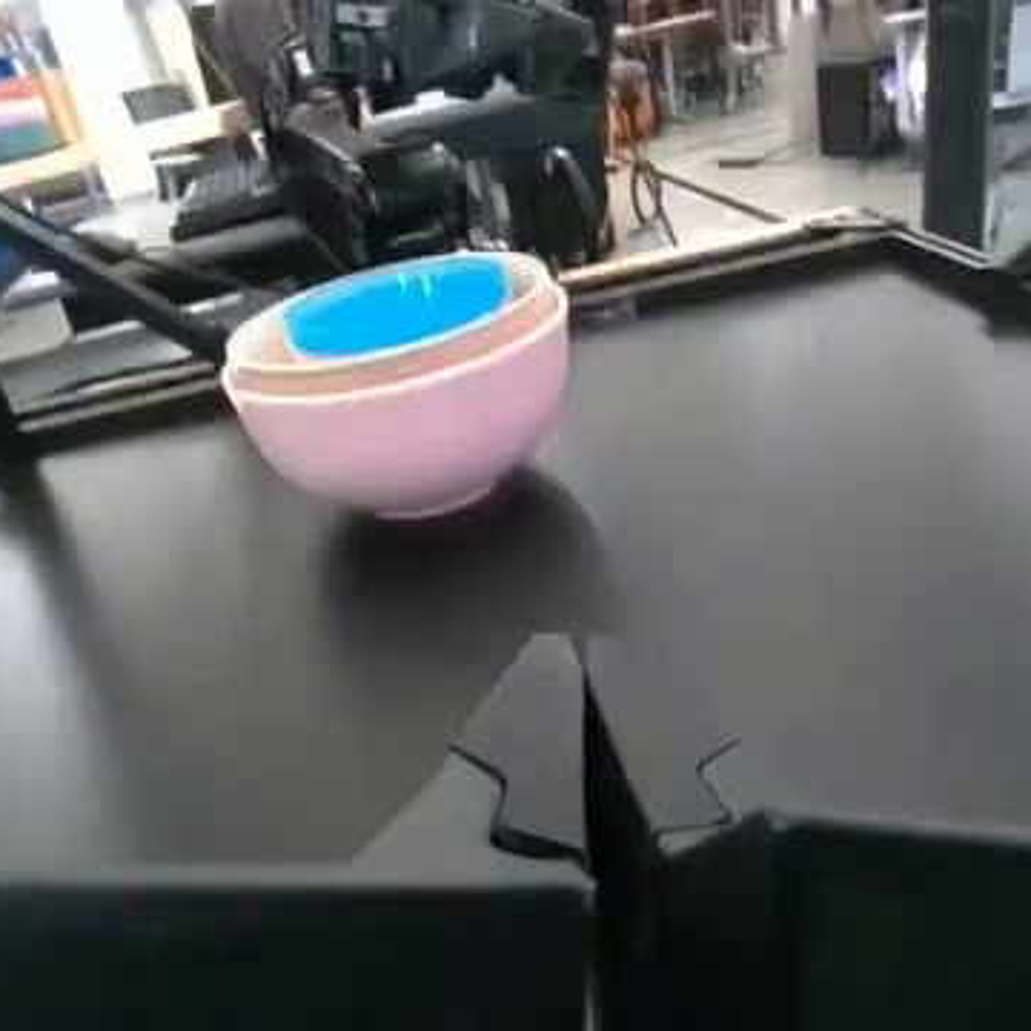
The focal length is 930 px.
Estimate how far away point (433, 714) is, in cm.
34.8
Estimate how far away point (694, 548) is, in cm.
41.1
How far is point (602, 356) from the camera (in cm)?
62.5
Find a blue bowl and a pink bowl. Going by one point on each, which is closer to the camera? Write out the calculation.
Blue bowl: pixel (385, 305), depth ≈ 54.1 cm
Pink bowl: pixel (399, 416), depth ≈ 41.8 cm
Compare the depths: 41.8 < 54.1
Answer: pink bowl
